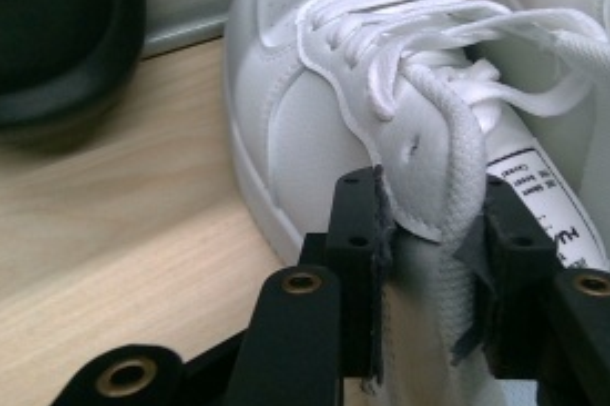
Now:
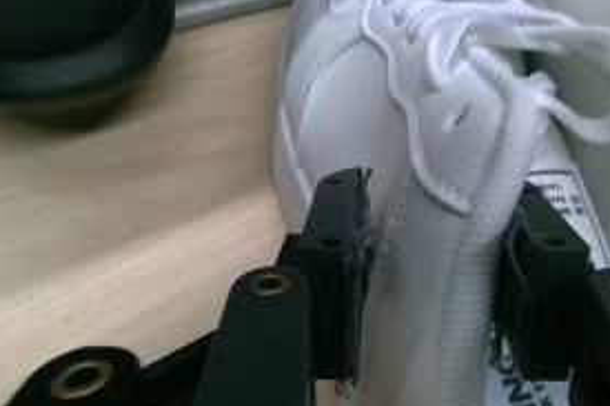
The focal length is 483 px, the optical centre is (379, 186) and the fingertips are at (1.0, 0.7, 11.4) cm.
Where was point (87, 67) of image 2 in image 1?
[50, 97]
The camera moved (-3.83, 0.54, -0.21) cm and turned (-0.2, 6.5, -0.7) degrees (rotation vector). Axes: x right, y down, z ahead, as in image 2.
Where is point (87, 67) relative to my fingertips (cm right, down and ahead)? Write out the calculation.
Same point in image 1: (50, 97)
Lens distortion: small
Corrected for the turn = (50, 97) rotated by (0.2, -6.5, 0.7) degrees = (-36, 82)
Shift in x = -36 − 87 = -123 px
Pixels from centre = -36 − 379 = -415 px
Depth = (focal length × move right − pixels from centre × move ahead) ÷ shift = (483 × (-3.83) − (-415) × (-0.21)) ÷ (-123) = (-1849.89 − 87.15) ÷ (-123) = -1937.04 ÷ (-123) = 15.7 cm
Right of the camera = (x − centre x) × depth ÷ focal length = (87 − 379) × 15.7 ÷ 483 = -9.5 cm
Down from the camera = (y − centre y) × depth ÷ focal length = (67 − 186) × 15.7 ÷ 483 = -3.9 cm
From the fingertips = (right, down, depth) − fingertips = (-9.5, -3.9, 15.7) − (1.0, 0.7, 11.4) = (-10.5, -4.6, 4.3) cm
Would the fingertips close on that exact spot? no
